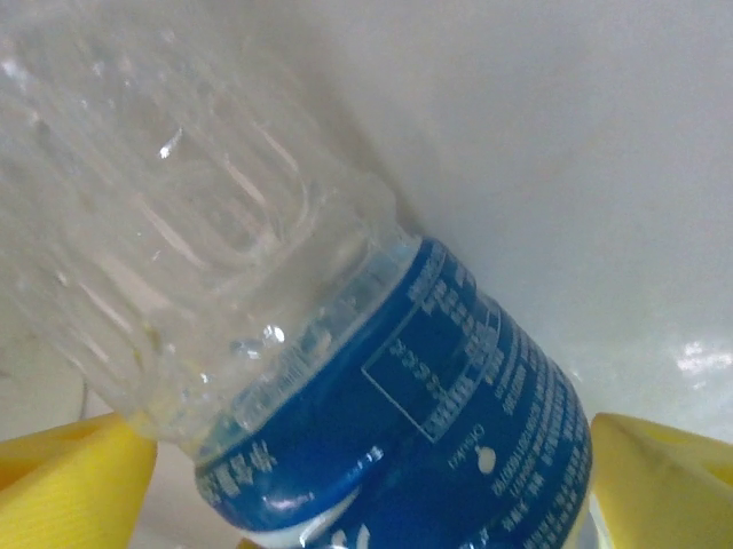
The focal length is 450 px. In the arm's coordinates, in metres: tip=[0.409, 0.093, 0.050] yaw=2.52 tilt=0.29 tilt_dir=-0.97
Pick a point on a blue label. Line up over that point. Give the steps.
Blue label: at (441, 418)
Spot straight below the gripper: (402, 356)
Offset right in the image ~ 0.015 m
Offset up in the image ~ 0.020 m (measured parallel to the ground, though from here the point appears below the landing spot)
Image right, in the arm's axes = (cos(yaw), sin(yaw)) = (cos(2.52), sin(2.52)) = (-0.813, 0.582)
Image up, in the arm's axes = (-sin(yaw), cos(yaw)) = (-0.582, -0.813)
Move = offset right * image right + offset up * image up = 0.015 * (-0.813, 0.582) + 0.020 * (-0.582, -0.813) = (-0.024, -0.008) m
New position = tip + move = (0.409, 0.093) + (-0.024, -0.008) = (0.385, 0.085) m
Length of the move = sqrt((-0.024)**2 + (-0.008)**2) = 0.025 m
Already lined up (within 0.02 m)? 0.025 >= 0.02, so no
